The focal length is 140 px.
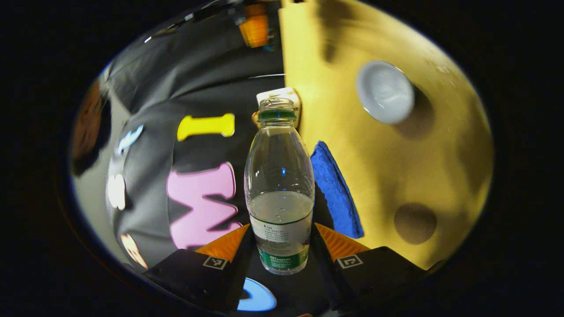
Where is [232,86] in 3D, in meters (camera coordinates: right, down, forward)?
(-0.291, -0.514, 0.706)

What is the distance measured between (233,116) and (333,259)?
0.693 m

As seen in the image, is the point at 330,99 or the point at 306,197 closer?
the point at 306,197

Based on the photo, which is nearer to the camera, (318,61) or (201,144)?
(318,61)

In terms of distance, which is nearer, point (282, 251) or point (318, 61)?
point (282, 251)

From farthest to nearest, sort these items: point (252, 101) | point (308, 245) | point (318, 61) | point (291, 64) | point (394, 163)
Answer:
point (252, 101) → point (291, 64) → point (318, 61) → point (394, 163) → point (308, 245)

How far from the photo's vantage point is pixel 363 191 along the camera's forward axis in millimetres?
270

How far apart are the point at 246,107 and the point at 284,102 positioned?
2.092 feet

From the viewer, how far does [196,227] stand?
1.177ft

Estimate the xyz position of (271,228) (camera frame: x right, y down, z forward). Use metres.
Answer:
(-0.008, 0.061, 0.101)

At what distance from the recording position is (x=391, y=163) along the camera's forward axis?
171 mm

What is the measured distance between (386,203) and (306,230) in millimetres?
189

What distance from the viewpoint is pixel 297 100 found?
0.500m

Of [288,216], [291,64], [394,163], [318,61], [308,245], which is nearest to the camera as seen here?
[288,216]

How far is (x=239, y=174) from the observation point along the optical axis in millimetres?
486

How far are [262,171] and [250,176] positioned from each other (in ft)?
0.039

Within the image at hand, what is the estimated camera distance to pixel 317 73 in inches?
12.49

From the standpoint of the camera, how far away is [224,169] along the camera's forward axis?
0.484 meters

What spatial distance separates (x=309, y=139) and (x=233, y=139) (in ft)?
1.040

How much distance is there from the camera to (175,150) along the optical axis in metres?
0.508

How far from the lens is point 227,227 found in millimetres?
376

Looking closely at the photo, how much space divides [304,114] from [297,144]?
1.630ft

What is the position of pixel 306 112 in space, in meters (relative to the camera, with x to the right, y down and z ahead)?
(0.101, -0.214, 0.513)
